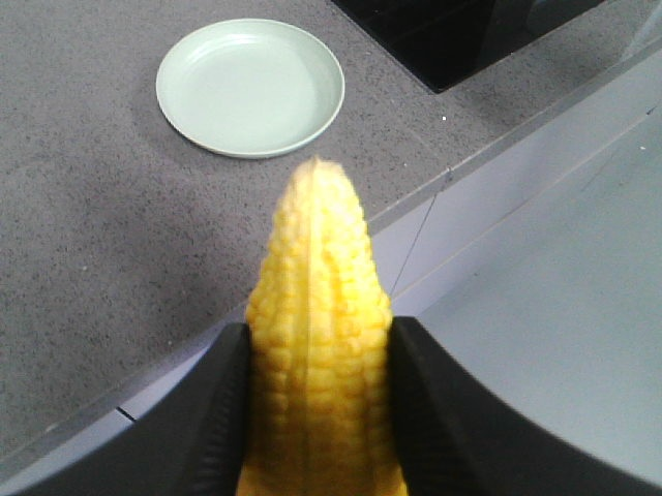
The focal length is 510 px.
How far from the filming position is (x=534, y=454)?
0.066 meters

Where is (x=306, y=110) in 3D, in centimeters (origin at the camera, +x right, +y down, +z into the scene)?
(-1.4, -12.2, 55.2)

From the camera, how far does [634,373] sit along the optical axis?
1325 mm

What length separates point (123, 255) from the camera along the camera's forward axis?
460 millimetres

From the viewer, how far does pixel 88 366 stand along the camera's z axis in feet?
1.345

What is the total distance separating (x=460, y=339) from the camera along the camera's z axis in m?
1.352

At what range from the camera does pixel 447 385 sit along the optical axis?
0.277ft

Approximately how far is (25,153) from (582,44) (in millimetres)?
652

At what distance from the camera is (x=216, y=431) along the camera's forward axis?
8.4 cm

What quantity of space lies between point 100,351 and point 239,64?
1.113ft

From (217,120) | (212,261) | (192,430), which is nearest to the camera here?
(192,430)

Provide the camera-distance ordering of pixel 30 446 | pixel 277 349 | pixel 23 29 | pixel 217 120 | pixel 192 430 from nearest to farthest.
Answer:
1. pixel 192 430
2. pixel 277 349
3. pixel 30 446
4. pixel 217 120
5. pixel 23 29

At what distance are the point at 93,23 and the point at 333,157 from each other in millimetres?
339

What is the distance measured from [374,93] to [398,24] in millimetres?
122

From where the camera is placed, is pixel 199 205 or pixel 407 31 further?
pixel 407 31

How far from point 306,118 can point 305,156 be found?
4.7 cm

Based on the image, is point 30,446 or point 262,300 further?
point 30,446

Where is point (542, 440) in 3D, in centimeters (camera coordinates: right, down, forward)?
(3.0, 2.9, 6.9)

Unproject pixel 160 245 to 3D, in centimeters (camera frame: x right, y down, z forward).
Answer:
(-14.4, 2.0, 46.7)

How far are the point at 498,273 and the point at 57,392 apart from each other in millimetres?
1271

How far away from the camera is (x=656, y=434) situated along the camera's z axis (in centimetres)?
125.0

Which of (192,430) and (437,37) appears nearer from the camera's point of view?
(192,430)

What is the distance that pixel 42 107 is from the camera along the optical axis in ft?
1.777
